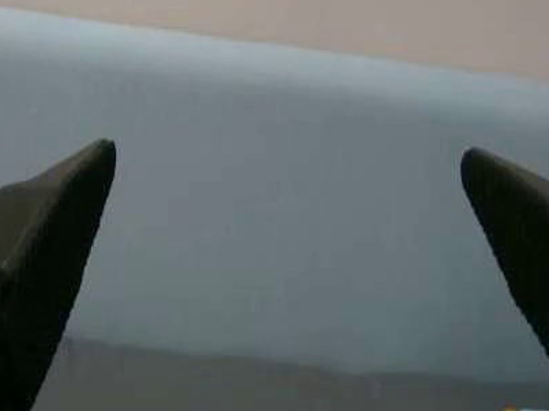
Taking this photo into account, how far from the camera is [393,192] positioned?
2.141 ft

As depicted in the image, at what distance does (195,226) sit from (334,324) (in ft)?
0.812

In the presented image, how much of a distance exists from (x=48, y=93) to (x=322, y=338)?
49.4 cm

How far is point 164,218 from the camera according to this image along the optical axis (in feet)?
2.151

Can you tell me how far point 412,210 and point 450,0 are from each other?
26.4 cm

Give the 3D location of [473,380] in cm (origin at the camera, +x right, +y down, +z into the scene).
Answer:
(32.0, 21.0, 74.8)

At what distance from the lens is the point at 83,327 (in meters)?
0.700

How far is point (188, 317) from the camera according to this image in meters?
0.701

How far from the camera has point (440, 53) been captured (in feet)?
2.383

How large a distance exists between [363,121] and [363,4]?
17.5 centimetres

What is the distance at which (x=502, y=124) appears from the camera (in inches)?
24.76

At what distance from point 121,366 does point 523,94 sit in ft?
2.166

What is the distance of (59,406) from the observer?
1.927 feet

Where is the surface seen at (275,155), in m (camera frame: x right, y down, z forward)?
(0.001, -0.054, 0.630)

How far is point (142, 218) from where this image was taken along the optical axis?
2.151 feet

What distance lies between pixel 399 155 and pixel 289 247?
0.619ft

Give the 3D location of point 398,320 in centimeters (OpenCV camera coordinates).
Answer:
(19.3, 13.4, 71.7)

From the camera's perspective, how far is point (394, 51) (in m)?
0.726
